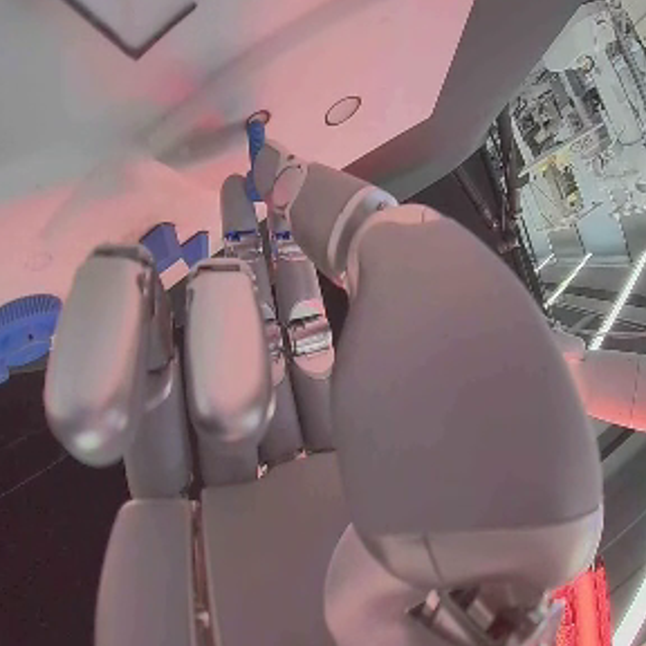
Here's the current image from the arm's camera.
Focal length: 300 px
range to the small blue peg seen at <254, 137> ... 12cm
range to point <602, 180> ... 223cm
range to point <106, 77> ... 7cm
